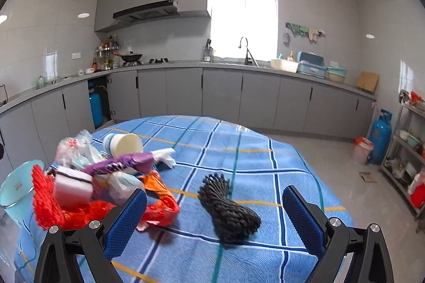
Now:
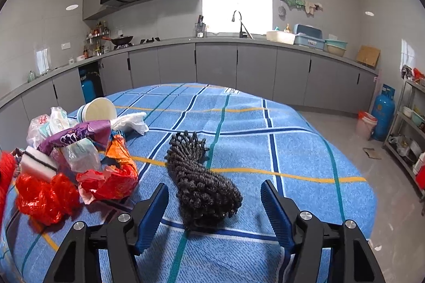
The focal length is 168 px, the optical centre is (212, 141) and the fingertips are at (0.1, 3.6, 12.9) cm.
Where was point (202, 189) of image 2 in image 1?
[241, 217]
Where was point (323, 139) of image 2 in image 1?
[315, 178]
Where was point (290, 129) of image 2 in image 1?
[290, 170]
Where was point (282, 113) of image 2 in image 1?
[284, 155]
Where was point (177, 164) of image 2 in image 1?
[213, 199]
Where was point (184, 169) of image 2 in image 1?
[222, 204]
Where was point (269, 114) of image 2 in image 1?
[274, 155]
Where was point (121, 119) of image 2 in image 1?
[154, 154]
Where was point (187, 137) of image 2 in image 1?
[217, 178]
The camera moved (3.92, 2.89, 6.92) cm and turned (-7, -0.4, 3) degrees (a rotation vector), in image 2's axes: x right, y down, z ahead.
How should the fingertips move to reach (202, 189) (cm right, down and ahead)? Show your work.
Same point in image 1: (241, 217)
Lens distortion: too large to triangulate
Estimated depth ≈ 11.4 cm
Right of the camera = (x − centre x) × depth / focal length = (202 − 212) × 11.4 / 168 = -0.7 cm
Down from the camera = (y − centre y) × depth / focal length = (189 − 141) × 11.4 / 168 = 3.3 cm
From the fingertips = (right, down, depth) − fingertips = (-0.7, 3.3, 11.4) − (0.1, 3.6, 12.9) = (-0.8, -0.3, -1.5) cm
Between the fingers? yes
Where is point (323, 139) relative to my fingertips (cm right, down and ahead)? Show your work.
Same point in image 1: (315, 178)
Lens distortion: too large to triangulate
Estimated depth ≈ 19.9 cm
Right of the camera ≈ 15.5 cm
Down from the camera ≈ -0.3 cm
From the fingertips = (right, down, depth) − fingertips = (15.5, -0.3, 19.9) − (0.1, 3.6, 12.9) = (15.4, -3.9, 7.0) cm
Between the fingers? no
